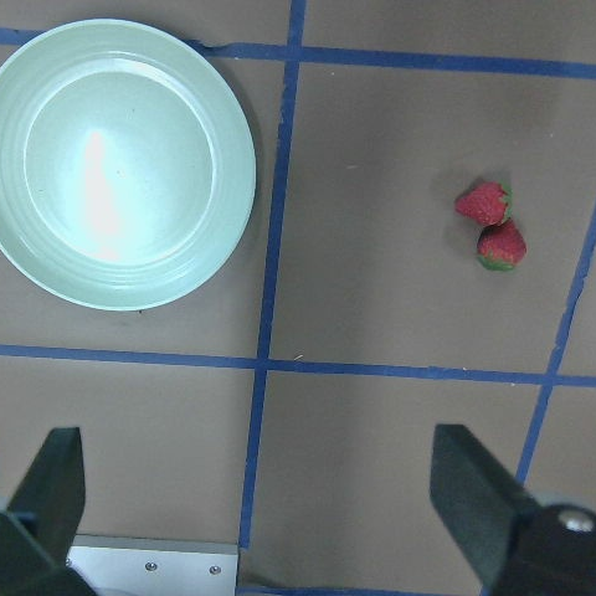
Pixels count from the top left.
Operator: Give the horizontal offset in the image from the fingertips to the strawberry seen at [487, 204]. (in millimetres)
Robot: 171 millimetres to the right.
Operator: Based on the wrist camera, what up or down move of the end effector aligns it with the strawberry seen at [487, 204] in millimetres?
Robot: 51 millimetres up.
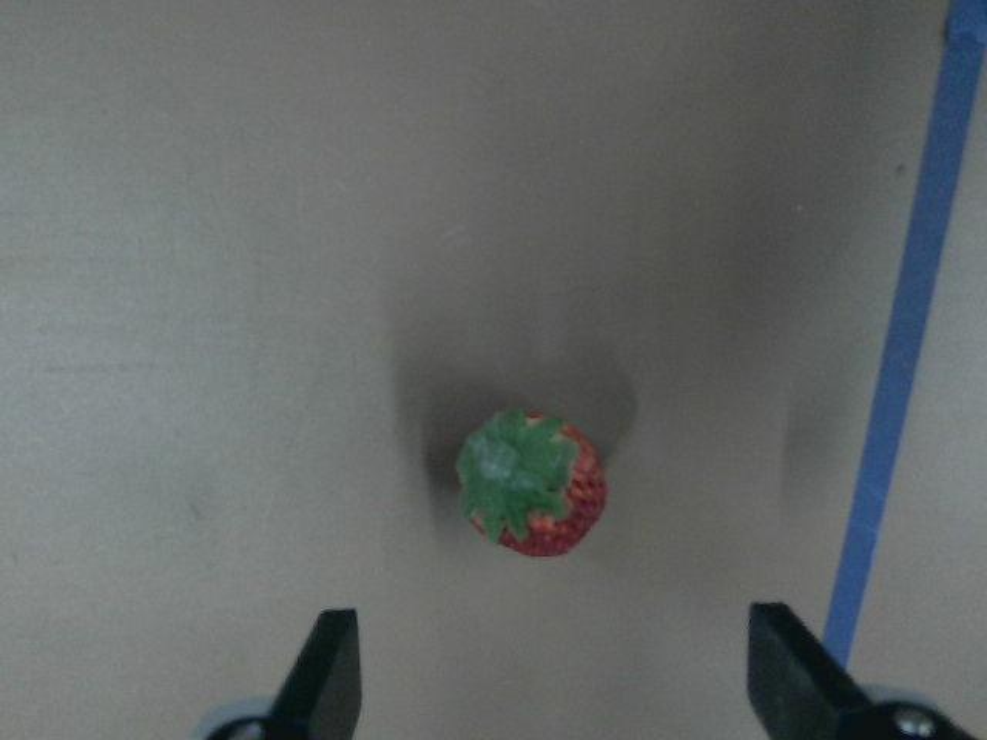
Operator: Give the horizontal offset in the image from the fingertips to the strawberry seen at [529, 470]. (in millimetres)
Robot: 5 millimetres to the left.
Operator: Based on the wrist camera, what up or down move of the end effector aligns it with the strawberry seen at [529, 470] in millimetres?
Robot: 38 millimetres up.
